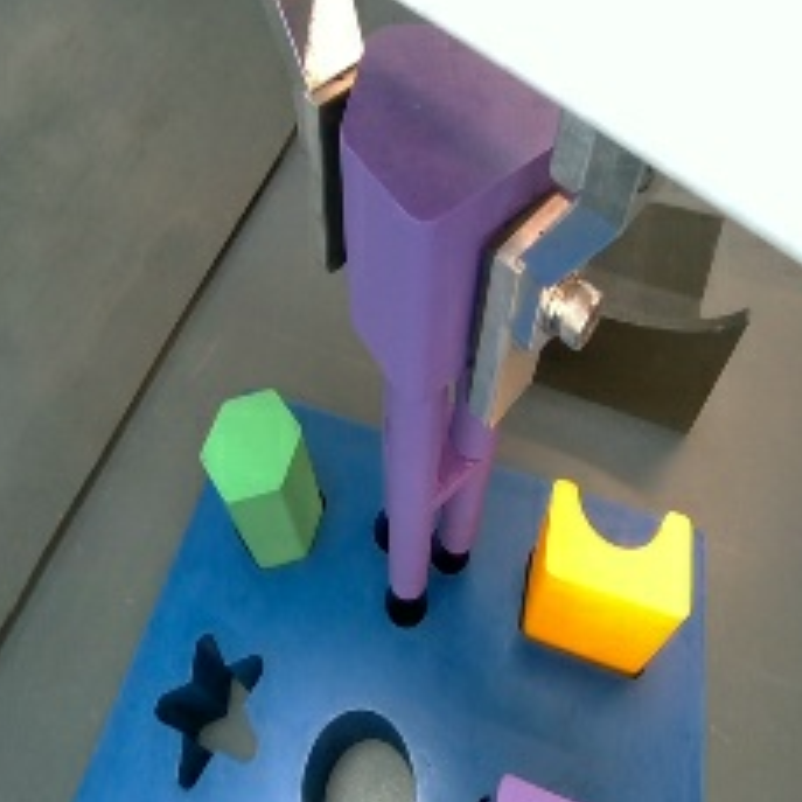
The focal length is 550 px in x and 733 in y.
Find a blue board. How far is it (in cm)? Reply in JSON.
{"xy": [471, 702], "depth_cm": 21.9}
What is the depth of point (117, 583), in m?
0.306
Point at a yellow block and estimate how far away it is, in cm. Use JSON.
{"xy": [593, 600], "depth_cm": 18.8}
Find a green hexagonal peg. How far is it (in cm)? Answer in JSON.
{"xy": [257, 460], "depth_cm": 21.4}
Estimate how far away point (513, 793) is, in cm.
15.9
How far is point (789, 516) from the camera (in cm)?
29.2
